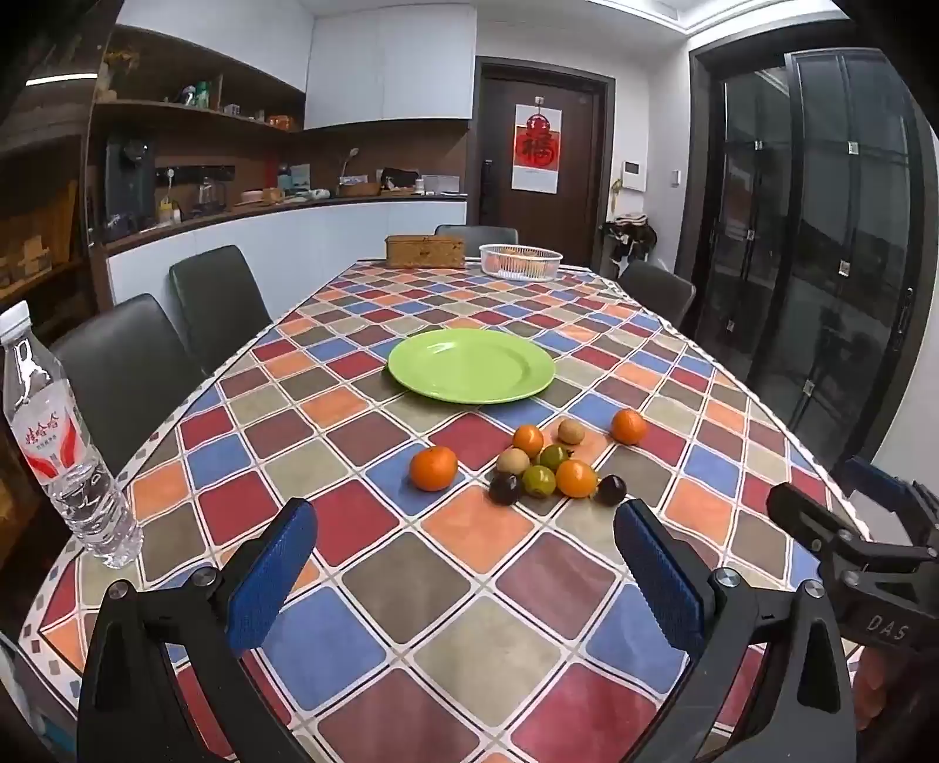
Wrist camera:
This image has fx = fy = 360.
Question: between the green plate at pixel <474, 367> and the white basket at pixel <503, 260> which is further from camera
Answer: white basket

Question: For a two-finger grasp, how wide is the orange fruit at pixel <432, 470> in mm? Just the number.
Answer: 39

